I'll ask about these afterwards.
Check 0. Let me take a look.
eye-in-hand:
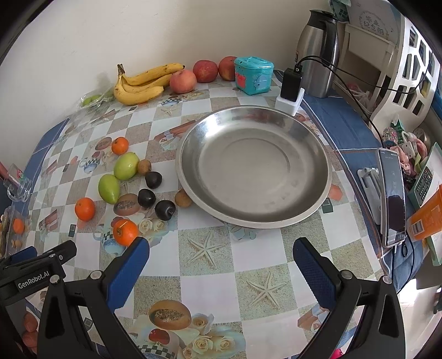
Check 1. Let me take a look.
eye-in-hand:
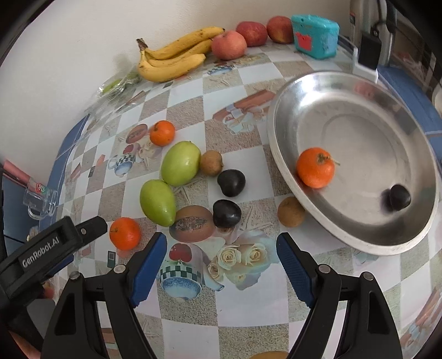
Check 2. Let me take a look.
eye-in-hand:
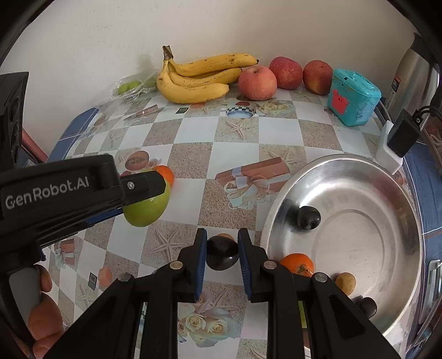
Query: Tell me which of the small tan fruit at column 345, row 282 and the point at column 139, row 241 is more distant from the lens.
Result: the point at column 139, row 241
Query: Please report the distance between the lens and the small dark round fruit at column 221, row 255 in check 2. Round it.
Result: roughly 0.12 m
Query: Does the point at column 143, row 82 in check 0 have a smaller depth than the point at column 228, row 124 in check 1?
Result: nope
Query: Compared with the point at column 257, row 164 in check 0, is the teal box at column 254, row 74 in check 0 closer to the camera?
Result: nope
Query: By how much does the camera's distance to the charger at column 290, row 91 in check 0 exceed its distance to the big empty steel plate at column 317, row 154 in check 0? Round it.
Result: roughly 0.06 m
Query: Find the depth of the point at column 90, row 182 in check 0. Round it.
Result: roughly 0.26 m
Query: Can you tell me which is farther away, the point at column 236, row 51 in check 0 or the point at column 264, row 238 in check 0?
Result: the point at column 236, row 51 in check 0
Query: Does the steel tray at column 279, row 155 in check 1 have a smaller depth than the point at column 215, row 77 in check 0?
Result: yep
